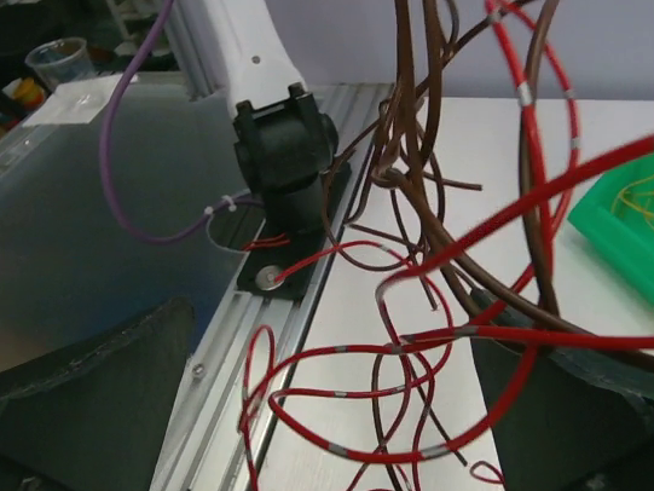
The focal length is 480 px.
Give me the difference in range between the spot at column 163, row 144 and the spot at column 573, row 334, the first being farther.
56.1 cm

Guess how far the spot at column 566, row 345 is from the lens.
9.0 cm

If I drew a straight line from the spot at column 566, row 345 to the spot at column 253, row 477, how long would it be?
30.8 cm

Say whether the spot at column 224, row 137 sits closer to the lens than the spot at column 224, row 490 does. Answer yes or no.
No

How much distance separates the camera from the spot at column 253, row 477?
34.3 cm

